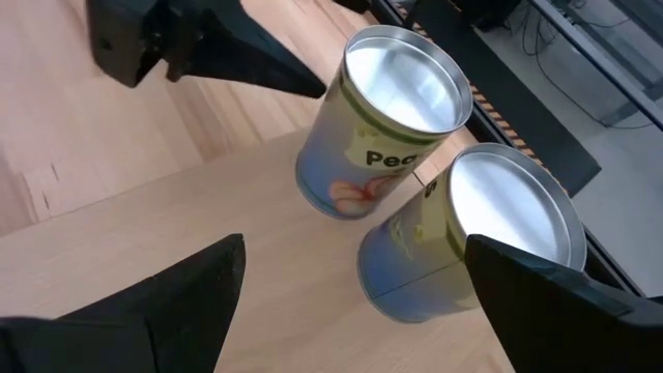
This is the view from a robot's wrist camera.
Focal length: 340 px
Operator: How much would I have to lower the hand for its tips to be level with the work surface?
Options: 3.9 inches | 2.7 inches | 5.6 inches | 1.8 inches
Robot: 3.9 inches
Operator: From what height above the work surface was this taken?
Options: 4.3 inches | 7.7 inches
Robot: 7.7 inches
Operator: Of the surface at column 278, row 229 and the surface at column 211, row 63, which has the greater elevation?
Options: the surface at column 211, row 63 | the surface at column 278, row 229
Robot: the surface at column 211, row 63
